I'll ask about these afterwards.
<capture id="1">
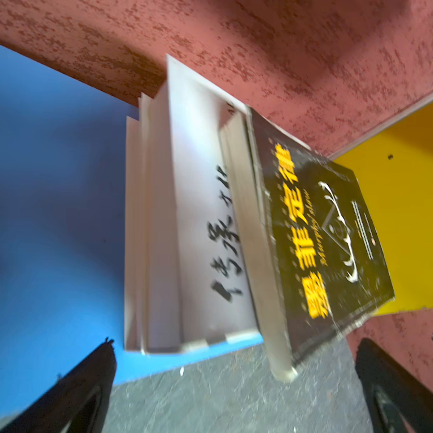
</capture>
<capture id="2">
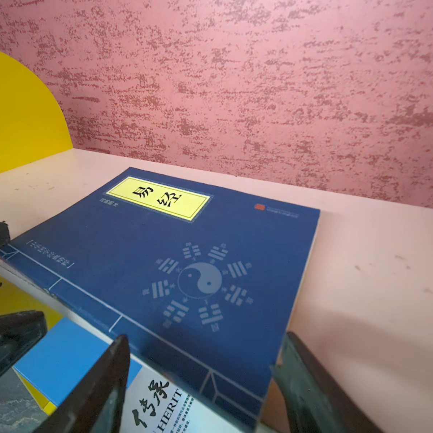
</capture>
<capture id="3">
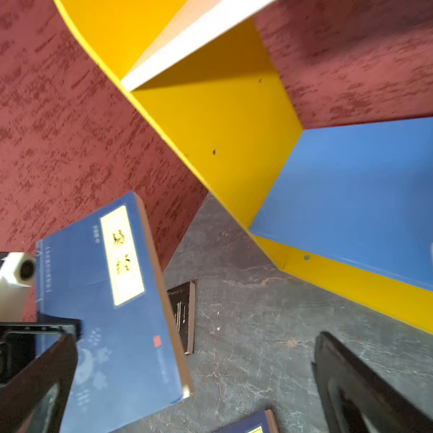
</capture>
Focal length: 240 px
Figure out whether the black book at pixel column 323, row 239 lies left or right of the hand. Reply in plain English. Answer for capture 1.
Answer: My answer: right.
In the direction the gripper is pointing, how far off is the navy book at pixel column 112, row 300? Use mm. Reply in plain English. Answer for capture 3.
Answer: 99 mm forward.
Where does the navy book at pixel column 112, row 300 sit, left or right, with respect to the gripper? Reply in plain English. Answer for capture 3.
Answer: Left, as far as I can tell.
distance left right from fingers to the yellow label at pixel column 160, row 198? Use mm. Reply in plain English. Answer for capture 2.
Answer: Just about 36 mm to the left.
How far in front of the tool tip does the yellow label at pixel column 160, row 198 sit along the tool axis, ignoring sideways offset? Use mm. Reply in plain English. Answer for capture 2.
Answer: Roughly 124 mm ahead of the tips.
